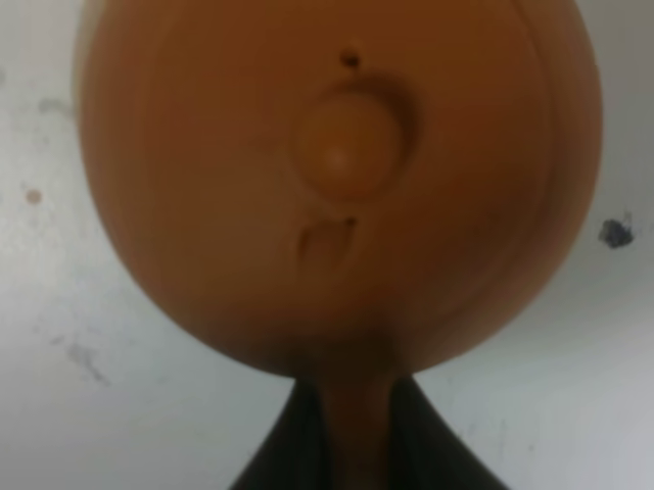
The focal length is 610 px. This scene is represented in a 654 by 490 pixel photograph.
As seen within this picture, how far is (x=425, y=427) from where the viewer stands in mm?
93

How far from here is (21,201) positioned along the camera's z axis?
151 mm

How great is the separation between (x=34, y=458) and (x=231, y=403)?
56 mm

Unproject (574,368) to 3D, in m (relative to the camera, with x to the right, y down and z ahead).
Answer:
(0.068, 0.032, 0.169)

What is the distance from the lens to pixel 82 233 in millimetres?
153

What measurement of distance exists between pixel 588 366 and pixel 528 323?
2.2 centimetres

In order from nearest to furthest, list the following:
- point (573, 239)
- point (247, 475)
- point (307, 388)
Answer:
point (247, 475) → point (307, 388) → point (573, 239)

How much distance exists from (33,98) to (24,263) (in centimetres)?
4.1

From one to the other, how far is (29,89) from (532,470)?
0.543ft

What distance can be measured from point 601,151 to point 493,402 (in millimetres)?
72

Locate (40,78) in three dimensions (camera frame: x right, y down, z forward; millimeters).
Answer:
(-65, -39, 143)

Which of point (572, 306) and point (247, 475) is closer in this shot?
point (247, 475)

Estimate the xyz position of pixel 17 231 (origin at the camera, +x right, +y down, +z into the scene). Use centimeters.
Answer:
(-7.5, -0.4, 15.3)

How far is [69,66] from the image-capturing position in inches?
5.62

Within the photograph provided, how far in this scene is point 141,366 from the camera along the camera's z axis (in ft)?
0.539

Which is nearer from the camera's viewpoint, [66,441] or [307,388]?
[307,388]

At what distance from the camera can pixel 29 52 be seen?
0.141 meters

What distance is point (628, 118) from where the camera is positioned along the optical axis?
15.1 centimetres

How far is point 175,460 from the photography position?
172 millimetres

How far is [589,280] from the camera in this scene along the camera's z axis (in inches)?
6.37

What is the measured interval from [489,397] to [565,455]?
29mm

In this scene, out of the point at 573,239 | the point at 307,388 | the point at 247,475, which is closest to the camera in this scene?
the point at 247,475
